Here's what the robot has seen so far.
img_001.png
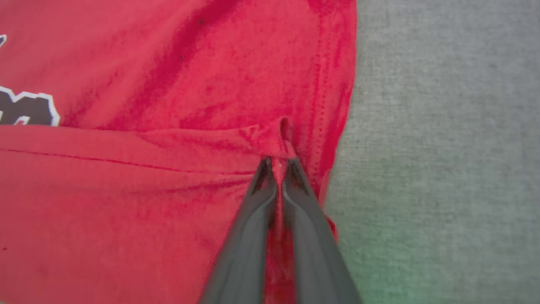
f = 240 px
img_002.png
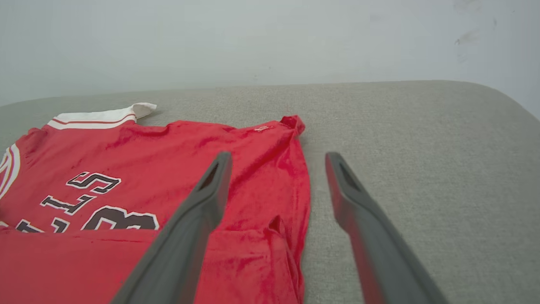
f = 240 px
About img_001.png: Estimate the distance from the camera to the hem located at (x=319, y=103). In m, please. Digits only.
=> 0.104
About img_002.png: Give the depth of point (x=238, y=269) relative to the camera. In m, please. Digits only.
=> 0.186
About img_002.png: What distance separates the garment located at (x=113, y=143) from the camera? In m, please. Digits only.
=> 0.317
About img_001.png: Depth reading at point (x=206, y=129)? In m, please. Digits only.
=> 0.108
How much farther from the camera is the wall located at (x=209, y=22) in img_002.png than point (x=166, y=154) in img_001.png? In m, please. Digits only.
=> 0.418
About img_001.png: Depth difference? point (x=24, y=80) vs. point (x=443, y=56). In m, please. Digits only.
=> 0.029
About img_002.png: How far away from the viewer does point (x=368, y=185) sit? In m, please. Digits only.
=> 0.238
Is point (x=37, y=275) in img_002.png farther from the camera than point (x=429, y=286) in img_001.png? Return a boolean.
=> true
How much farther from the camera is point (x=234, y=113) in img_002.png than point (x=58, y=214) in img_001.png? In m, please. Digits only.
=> 0.255
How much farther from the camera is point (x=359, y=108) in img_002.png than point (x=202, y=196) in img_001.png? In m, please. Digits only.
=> 0.240
